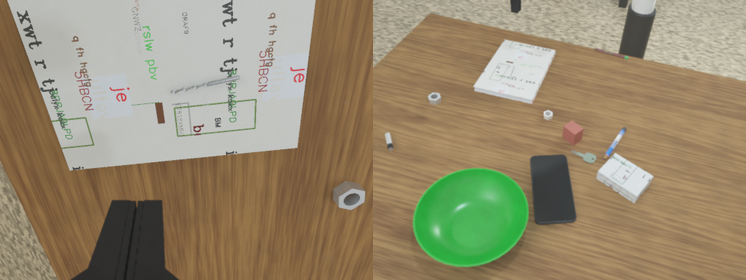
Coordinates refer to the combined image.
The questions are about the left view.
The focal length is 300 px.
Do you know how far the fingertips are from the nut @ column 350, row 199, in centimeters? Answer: 28.2
